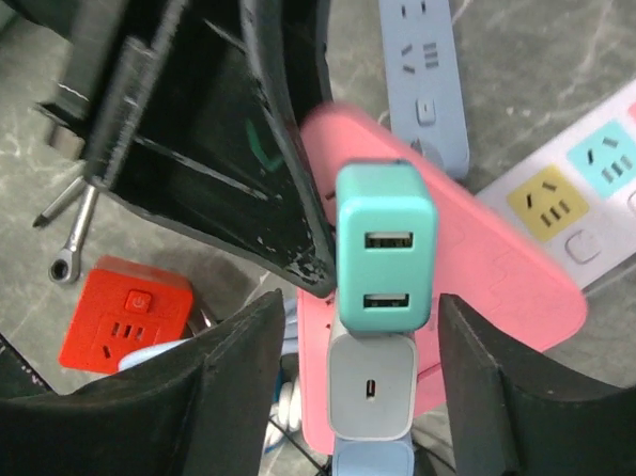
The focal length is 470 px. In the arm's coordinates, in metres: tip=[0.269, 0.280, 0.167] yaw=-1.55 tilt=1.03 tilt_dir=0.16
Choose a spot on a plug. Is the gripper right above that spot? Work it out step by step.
Plug: at (386, 205)
Going straight down, the gripper lands at: (362, 303)
Error right in the picture ≈ 0.014 m
Error up in the picture ≈ 0.024 m
Picture right, in the arm's axes = (cos(yaw), sin(yaw)) = (cos(-1.55), sin(-1.55)) = (0.021, -1.000)
Picture up, in the arm's axes = (-sin(yaw), cos(yaw)) = (1.000, 0.021)
Move = error right * picture right + error up * picture up = 0.014 * (0.021, -1.000) + 0.024 * (1.000, 0.021) = (0.024, -0.013) m
Target = tip + move = (0.269, 0.280) + (0.024, -0.013) = (0.293, 0.267) m
Length of the move = sqrt(0.024^2 + (-0.013)^2) = 0.027 m
Lined up (within 0.02 m)? 0.027 >= 0.02, so no
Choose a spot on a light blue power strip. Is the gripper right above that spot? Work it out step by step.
Light blue power strip: at (417, 29)
Going straight down, the gripper lands at: (362, 303)
Error right in the picture ≈ 0.002 m
Error up in the picture ≈ 0.174 m
Picture right, in the arm's axes = (cos(yaw), sin(yaw)) = (cos(-1.55), sin(-1.55)) = (0.021, -1.000)
Picture up, in the arm's axes = (-sin(yaw), cos(yaw)) = (1.000, 0.021)
Move = error right * picture right + error up * picture up = 0.002 * (0.021, -1.000) + 0.174 * (1.000, 0.021) = (0.174, 0.002) m
Target = tip + move = (0.269, 0.280) + (0.174, 0.002) = (0.443, 0.282) m
Length of the move = sqrt(0.174^2 + 0.002^2) = 0.174 m
Lined up (within 0.02 m)? 0.174 >= 0.02, so no
